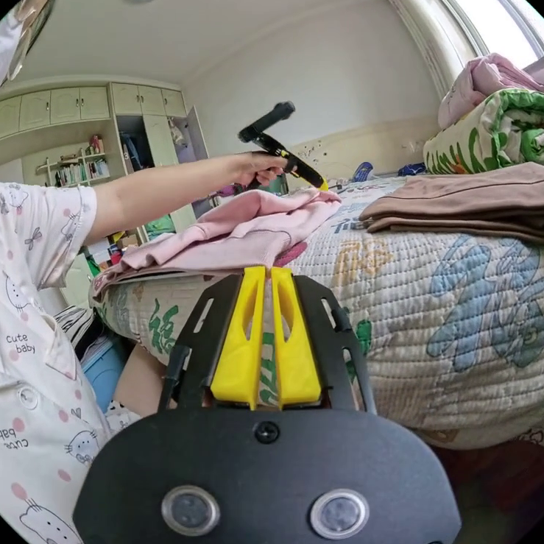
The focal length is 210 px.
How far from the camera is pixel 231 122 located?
2.98 meters

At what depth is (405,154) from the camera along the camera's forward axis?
2.10 metres

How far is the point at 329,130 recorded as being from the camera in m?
2.47

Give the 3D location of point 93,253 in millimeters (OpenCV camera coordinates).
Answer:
(-2520, -262, 2267)

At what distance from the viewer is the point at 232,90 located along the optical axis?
8.812 feet

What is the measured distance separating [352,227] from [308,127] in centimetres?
302.9

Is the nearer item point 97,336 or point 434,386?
point 434,386

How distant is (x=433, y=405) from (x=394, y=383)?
2.66 inches

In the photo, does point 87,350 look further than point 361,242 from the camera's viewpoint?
Yes

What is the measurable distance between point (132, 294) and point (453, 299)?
67.6cm

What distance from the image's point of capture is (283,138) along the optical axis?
2.77 meters

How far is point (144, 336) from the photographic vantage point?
0.48m

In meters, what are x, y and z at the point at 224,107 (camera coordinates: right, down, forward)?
(-0.798, -2.835, 2.879)

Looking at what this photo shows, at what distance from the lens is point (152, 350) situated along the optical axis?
0.47 metres

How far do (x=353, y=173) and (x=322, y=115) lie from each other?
982mm

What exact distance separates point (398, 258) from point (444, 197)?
16.9cm

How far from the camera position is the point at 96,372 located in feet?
1.75

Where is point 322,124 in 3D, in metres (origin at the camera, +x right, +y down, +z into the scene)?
(0.731, -2.084, 2.474)

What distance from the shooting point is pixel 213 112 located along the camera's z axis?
117.73 inches

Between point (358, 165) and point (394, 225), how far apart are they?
2713mm

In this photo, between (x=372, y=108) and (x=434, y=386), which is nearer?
(x=434, y=386)

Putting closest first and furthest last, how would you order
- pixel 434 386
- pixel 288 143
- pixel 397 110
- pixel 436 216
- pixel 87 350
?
1. pixel 434 386
2. pixel 436 216
3. pixel 87 350
4. pixel 397 110
5. pixel 288 143

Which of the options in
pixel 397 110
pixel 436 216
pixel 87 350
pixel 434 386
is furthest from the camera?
pixel 397 110
